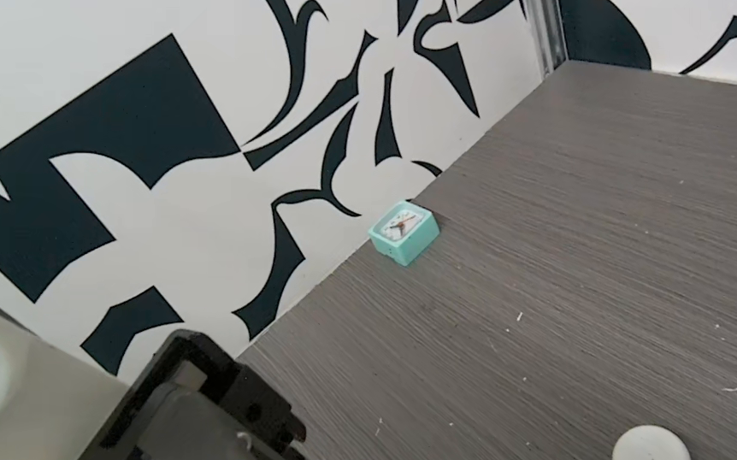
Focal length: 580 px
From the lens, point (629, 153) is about 25.1 inches away.
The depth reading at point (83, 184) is 23.4 inches.
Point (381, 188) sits 31.6 inches from the camera.
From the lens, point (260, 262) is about 28.7 inches away.
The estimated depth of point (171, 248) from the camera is 26.1 inches.
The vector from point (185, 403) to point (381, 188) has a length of 25.6 inches.
